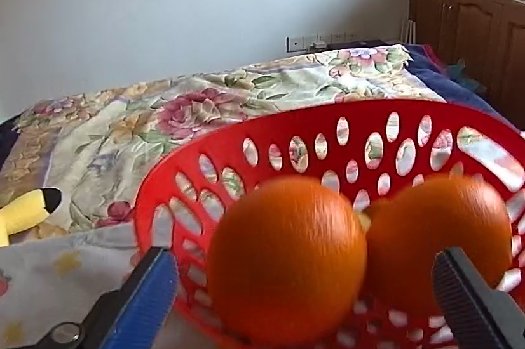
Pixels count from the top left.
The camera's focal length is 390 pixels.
Question: To reach the red basket at (368,150), does the big orange at (286,253) need to go left or right, judging by the image? Return JSON.
Answer: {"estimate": "right"}

Question: To drag the red basket at (368,150) across to the big orange at (286,253), does it go up or down in the image? Return JSON.
Answer: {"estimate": "down"}

Question: With the red basket at (368,150) as the destination, does the big orange at (286,253) travel closer to the camera or farther from the camera? Return JSON.
Answer: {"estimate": "farther"}

